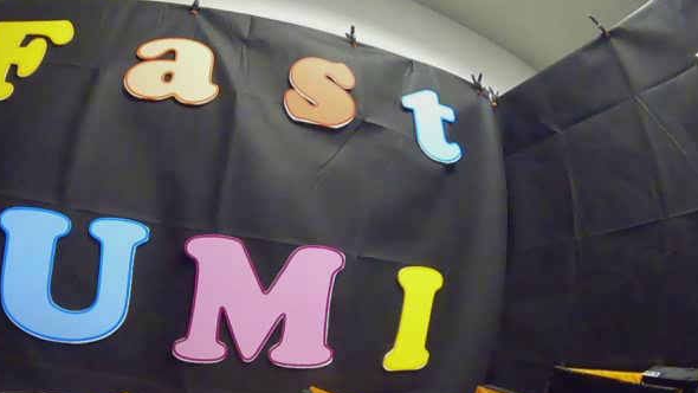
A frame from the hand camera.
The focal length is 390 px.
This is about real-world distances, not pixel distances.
Q: How far is the point at <89, 363> away from the point at <422, 154>? Round it.
A: 73 centimetres.
Q: Estimate how far from the lens the point at <422, 154> is. Round it.
A: 76 centimetres.
Q: The point at <417, 213> — depth? Round it.
A: 73 centimetres.
Q: Report the depth difference of the point at <140, 104> with respect to the point at <89, 363>. Round it.
A: 12 centimetres.
